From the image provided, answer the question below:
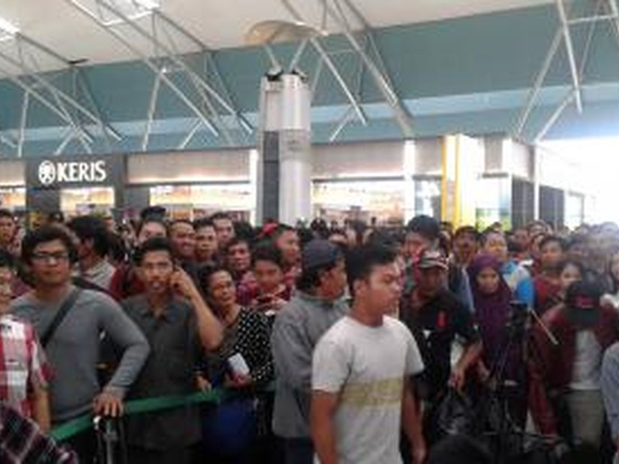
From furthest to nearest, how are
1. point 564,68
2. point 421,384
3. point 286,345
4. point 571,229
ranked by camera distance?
point 564,68 → point 571,229 → point 421,384 → point 286,345

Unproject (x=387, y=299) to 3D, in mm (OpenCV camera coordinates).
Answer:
(299, 260, 3159)

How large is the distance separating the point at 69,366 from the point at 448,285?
2.68m

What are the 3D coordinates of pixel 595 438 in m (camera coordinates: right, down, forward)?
(1.65, 1.19, 4.73)

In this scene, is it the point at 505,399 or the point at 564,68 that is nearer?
the point at 505,399

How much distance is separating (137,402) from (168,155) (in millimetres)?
14486

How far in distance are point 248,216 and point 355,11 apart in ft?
19.7

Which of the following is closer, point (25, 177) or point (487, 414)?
point (487, 414)

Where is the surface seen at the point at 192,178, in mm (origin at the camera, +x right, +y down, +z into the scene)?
(-2483, -1143, 17509)

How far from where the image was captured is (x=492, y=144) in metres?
14.7

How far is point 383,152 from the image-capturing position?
15.7 metres

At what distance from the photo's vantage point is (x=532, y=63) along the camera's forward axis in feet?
60.5

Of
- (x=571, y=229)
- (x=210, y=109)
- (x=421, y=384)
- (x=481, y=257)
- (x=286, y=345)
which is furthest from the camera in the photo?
(x=210, y=109)

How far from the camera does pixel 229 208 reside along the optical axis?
1713 cm

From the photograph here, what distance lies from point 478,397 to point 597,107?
15.2m

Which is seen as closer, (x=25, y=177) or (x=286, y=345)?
(x=286, y=345)

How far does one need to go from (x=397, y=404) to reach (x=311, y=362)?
1.51 feet

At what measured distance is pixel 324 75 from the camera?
21.2 m

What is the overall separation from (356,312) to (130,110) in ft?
73.2

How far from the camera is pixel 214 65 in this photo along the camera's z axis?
2260cm

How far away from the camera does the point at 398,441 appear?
3.31 metres

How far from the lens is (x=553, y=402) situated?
15.8ft

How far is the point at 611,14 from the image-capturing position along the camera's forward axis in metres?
17.0
